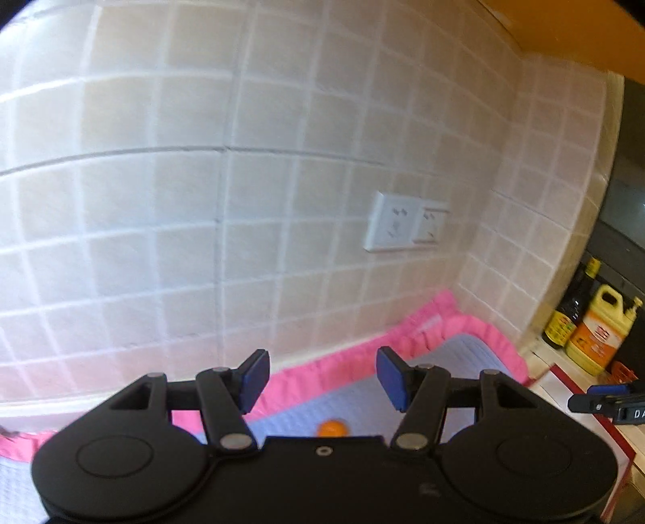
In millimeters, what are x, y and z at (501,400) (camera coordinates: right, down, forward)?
(57, 38, 79)

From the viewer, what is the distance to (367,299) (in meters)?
0.500

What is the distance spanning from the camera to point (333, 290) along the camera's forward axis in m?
0.444

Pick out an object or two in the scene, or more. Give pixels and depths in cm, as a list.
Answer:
- orange (331, 428): 36.4 cm

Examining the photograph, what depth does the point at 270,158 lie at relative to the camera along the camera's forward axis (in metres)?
0.291

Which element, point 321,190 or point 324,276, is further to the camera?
point 324,276

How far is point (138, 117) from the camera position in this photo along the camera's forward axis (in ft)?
0.654

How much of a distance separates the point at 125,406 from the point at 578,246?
76.0 cm

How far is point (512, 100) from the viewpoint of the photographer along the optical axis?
0.426 m

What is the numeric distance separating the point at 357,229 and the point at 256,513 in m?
0.387

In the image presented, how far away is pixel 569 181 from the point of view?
0.383 m

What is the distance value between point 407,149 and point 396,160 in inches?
0.94

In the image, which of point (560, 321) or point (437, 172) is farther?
point (560, 321)

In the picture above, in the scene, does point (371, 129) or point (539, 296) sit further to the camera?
point (539, 296)

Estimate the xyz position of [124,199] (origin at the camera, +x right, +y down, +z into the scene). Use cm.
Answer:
(-18.9, -7.9, 23.1)

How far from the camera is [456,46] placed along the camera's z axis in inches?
12.19

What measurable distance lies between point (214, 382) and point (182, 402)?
15 mm

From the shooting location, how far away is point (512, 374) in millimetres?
503
